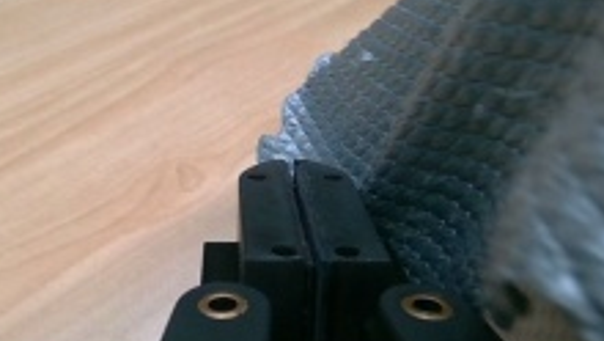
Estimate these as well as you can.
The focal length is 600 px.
Estimate how far from the lens point [303, 257] is.
about 83 millimetres
ok so point [311, 268] and point [141, 78], which one is further away from the camera in this shot
point [141, 78]
Depth to point [75, 287], please.
about 206 millimetres
Need the farther of point [229, 26] and point [70, 221] from the camera.
point [229, 26]
Kindly provide the distance between point [262, 94] and point [70, 221].
about 108 millimetres
How far is point [229, 26] away from point [303, 257]?
about 251 millimetres
